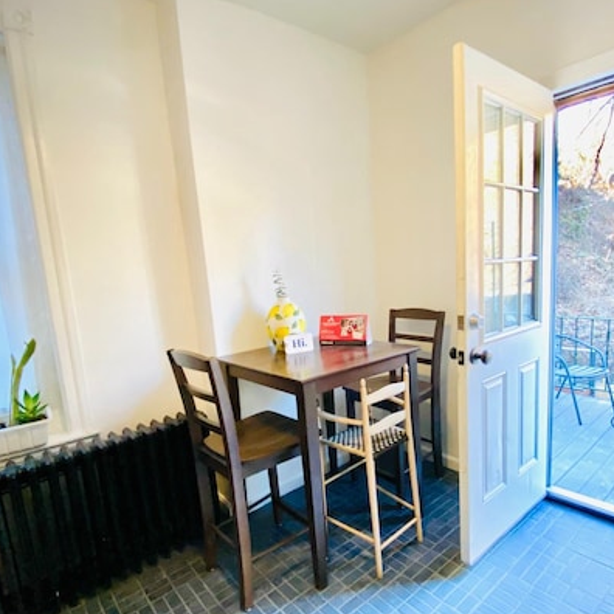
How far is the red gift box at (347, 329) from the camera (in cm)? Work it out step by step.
Endpoints: (318, 330), (369, 330)
True size ≈ 27.3 cm
Size in pixels = 369 - 318 = 51 px
Focal length ≈ 410 px
Distance from the camera = focal length · true size / size in pixels = 410 · 27.3 / 51 = 219.5 cm
